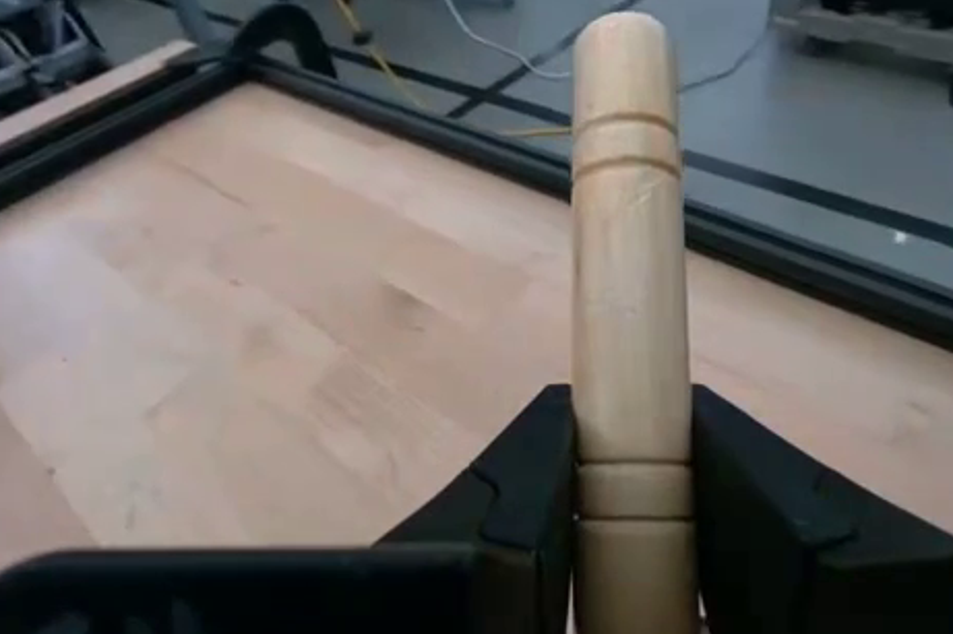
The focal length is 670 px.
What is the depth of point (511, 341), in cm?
34.9
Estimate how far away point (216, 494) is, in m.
0.307
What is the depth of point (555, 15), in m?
2.750
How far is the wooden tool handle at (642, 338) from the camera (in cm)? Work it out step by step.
True size ≈ 1.6 cm
Edge pixels: (572, 340), (688, 338)
Apparent size = √((688 − 572)² + (340 − 338)²) = 116 px
Distance = focal length × true size ÷ apparent size = 670 × 1.6 ÷ 116 = 9.2 cm
